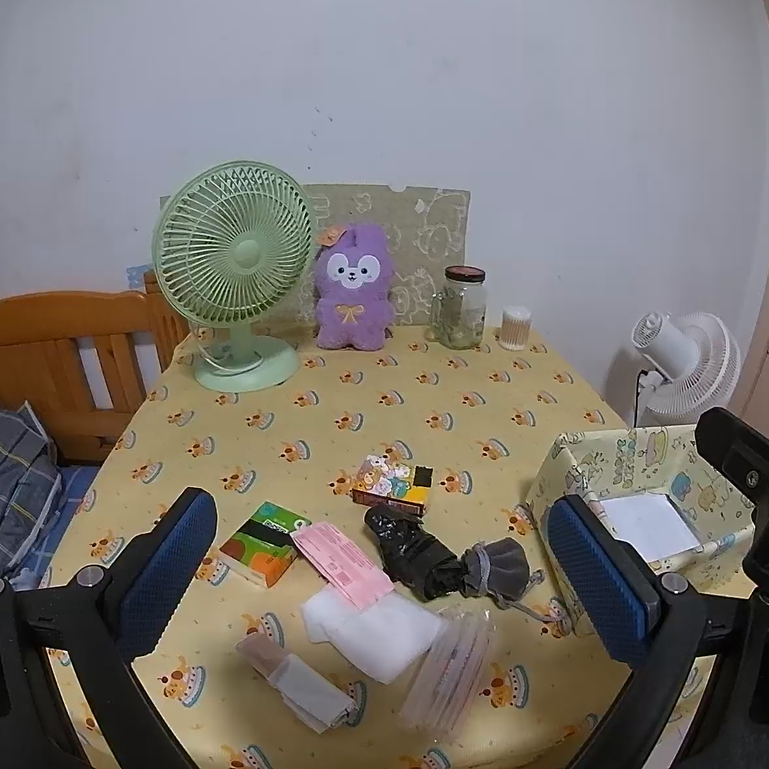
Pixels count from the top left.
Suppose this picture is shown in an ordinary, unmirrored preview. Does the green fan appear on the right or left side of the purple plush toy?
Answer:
Left
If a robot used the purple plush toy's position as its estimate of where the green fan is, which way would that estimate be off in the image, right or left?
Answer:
Right
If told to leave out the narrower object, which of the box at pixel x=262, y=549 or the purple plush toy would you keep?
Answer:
The purple plush toy
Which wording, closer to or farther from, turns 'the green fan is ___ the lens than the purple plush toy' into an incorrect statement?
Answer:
Farther from
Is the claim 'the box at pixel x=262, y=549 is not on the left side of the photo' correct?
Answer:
No
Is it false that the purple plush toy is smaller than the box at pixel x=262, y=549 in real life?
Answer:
Yes
